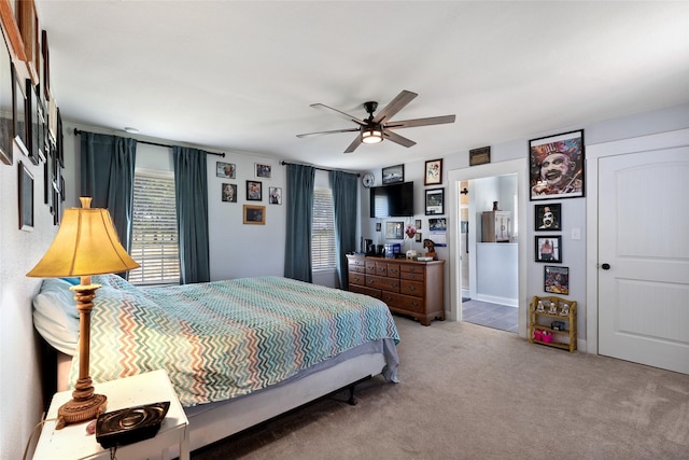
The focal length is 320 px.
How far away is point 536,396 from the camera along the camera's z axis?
8.38 feet

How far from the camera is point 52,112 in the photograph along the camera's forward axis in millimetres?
2166

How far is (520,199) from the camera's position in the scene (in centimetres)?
401

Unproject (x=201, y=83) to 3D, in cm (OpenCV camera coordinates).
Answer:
(-109, -111, 247)

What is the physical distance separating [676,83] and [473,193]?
353 cm

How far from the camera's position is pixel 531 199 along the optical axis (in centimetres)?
390

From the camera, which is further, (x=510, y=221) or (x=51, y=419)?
(x=510, y=221)

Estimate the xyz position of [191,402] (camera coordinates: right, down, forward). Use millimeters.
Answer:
(-795, 892, 1684)

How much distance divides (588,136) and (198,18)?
3783 mm

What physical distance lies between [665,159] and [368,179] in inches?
156

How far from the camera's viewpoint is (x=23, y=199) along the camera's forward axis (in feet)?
3.81

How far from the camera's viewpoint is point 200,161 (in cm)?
428

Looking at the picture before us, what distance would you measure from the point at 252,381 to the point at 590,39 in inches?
111

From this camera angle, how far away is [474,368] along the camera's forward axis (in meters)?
3.08

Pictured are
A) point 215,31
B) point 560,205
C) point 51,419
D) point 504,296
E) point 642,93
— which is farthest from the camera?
point 504,296

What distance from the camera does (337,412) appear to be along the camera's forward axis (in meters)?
2.36

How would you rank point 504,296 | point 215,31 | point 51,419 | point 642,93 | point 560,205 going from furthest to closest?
point 504,296, point 560,205, point 642,93, point 215,31, point 51,419

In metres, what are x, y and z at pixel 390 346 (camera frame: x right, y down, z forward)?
(0.38, 0.98, 2.73)

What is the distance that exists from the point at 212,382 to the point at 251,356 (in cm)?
24

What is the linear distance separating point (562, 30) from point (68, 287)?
128 inches

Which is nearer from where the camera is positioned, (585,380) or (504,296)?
(585,380)

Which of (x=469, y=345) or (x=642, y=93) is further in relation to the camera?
(x=469, y=345)

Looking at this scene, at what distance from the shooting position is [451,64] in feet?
7.11
